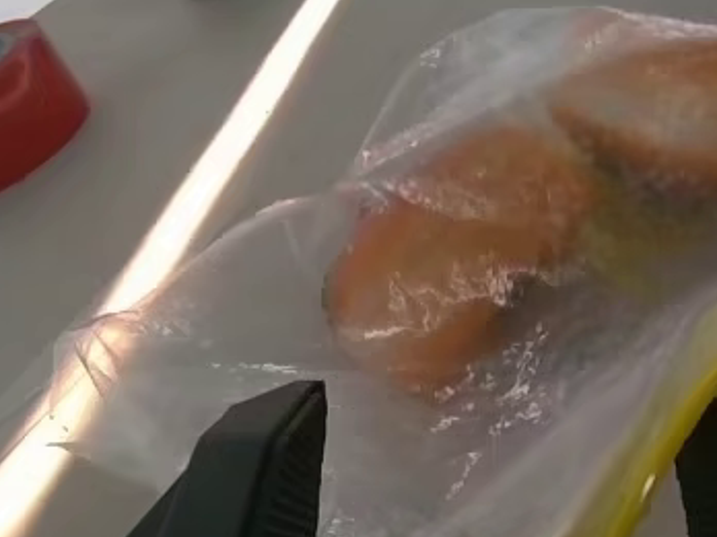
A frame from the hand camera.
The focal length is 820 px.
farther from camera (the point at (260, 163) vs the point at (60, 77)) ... The point at (60, 77).
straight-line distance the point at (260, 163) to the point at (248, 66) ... 10 cm.
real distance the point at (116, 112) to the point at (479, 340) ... 31 cm.
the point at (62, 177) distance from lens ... 40 cm.
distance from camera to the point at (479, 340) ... 19 cm.
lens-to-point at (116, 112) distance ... 44 cm.
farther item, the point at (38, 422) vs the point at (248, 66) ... The point at (248, 66).
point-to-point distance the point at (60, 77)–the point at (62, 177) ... 7 cm.
